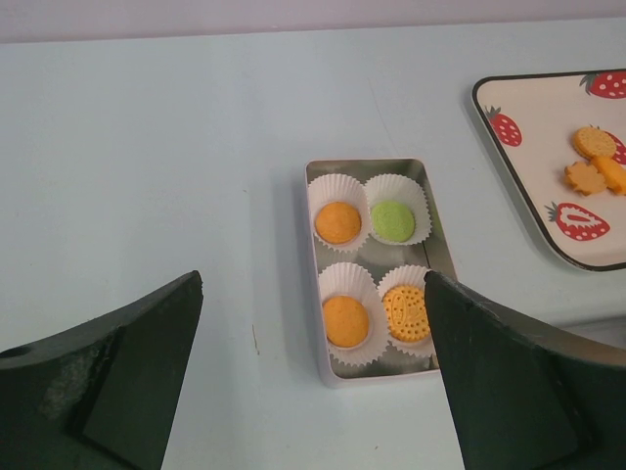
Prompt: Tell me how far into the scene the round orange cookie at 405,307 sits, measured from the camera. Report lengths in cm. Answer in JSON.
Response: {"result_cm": 32.5}

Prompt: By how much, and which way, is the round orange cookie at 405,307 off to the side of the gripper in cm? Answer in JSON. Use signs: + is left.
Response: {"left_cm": -7.8}

